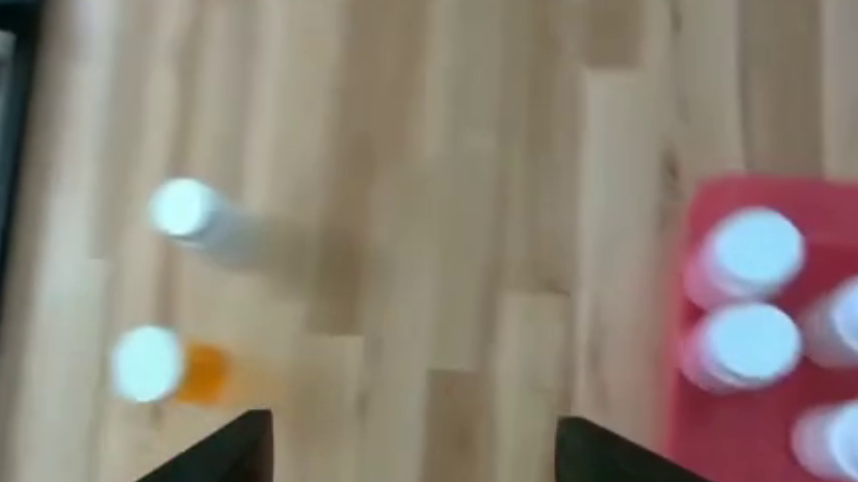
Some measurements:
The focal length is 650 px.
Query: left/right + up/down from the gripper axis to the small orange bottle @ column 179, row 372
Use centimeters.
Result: 11.7 left, 9.1 down
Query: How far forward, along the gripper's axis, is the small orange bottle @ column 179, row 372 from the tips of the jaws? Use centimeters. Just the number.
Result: 24.5
